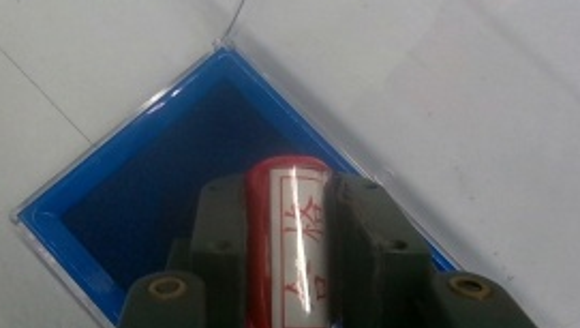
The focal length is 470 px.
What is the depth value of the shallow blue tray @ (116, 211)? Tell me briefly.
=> Along the camera's viewing axis, the shallow blue tray @ (116, 211) is 13.0 centimetres out.
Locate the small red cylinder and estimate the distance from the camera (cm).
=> (292, 258), 8.8 centimetres
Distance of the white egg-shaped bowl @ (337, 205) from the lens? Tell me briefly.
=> I don't see a white egg-shaped bowl.
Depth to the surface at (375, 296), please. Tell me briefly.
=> From where the picture was taken, the surface at (375, 296) is about 7.5 centimetres away.
